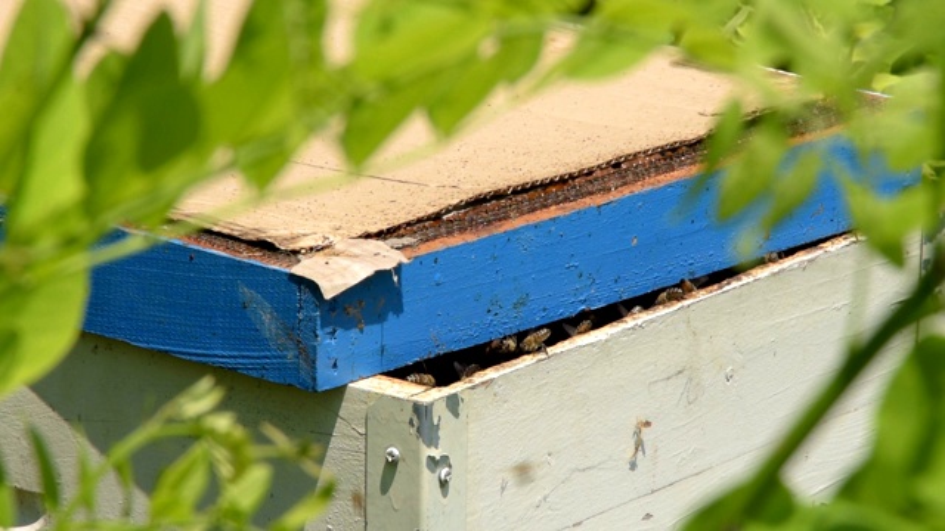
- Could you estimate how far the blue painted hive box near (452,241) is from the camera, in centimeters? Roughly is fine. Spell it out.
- one hundred twenty-two centimetres
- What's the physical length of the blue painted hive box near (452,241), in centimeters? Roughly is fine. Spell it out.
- forty-eight centimetres
